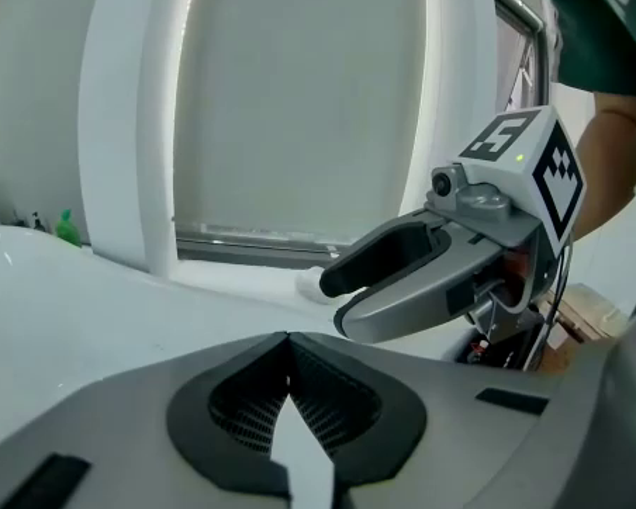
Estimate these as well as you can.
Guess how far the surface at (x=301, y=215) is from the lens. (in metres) Around 0.663m.
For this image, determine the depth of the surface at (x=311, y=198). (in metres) Around 0.643m.
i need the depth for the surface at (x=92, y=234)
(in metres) Around 0.398m.
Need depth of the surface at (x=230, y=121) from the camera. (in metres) Around 0.498m.
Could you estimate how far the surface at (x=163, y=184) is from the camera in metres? Around 0.486m.
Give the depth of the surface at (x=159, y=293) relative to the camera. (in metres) Around 0.447m.
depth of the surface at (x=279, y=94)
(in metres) Around 0.489m.
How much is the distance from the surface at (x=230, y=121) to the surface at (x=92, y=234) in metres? Around 0.522m.
